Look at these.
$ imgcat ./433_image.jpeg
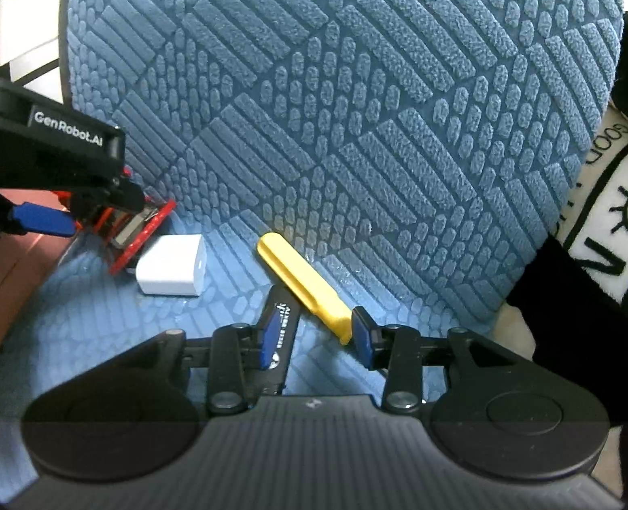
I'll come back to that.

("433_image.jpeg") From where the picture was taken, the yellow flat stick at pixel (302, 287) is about 18 cm away.
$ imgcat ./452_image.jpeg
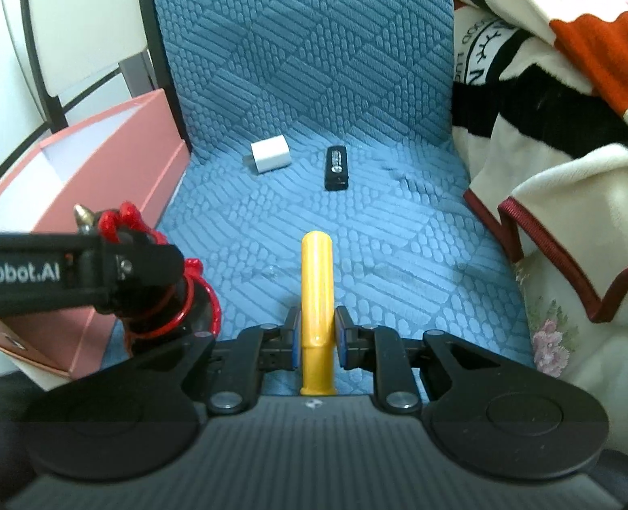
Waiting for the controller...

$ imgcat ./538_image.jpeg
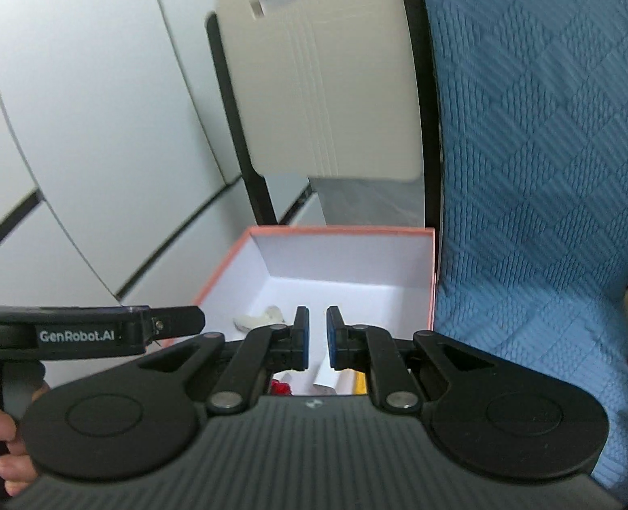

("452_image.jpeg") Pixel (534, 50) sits 16 cm from the camera.
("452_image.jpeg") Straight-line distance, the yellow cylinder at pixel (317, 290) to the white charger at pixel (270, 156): 24 cm.
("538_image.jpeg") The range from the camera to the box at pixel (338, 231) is 45 cm.
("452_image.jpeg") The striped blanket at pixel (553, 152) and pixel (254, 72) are 33 cm apart.
